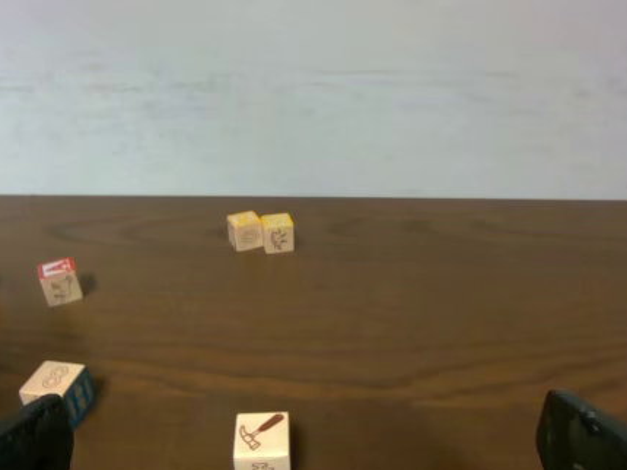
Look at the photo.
Tell me the along-axis distance from the gripper's tips to the whitish block seen at 277,221. Answer in millimetres. Return JSON.
Answer:
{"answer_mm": 385}
Please tell me the depth of the small whitish printed cube seen at 60,378 as seen from the camera. Answer in millimetres. Return JSON.
Answer:
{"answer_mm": 296}
If I wanted my jaws lined up with the whitish block seen at 277,221, how far would I slide sideways (millimetres)? Return JSON. Count right as positive.
Answer:
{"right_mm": -20}
Fingertips to the hammer seen at 277,418, what's the distance (millimetres)? Return JSON.
Answer:
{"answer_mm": 181}
